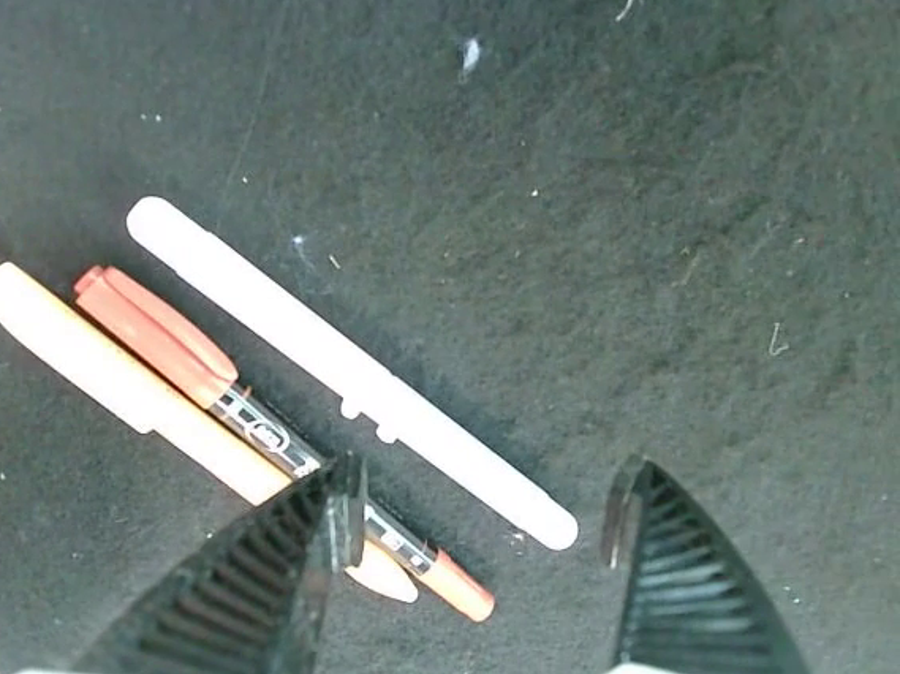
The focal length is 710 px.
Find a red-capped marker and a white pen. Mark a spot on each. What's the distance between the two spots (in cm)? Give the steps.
Red-capped marker: at (165, 326), depth ≈ 17.0 cm
White pen: at (348, 375), depth ≈ 18.8 cm
Offset across the image ≈ 4.3 cm
Depth offset = 18.8 - 17.0 = 1.8 cm
Total distance = √(offset across the image² + depth offset²) = √(4.3² + 1.8²) = 4.7 cm
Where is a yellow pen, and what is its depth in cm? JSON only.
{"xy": [95, 350], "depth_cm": 16.8}
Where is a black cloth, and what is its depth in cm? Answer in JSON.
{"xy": [679, 184], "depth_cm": 18.7}
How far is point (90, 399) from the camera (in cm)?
18.1
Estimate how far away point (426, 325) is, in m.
0.188
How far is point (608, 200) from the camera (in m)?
0.185
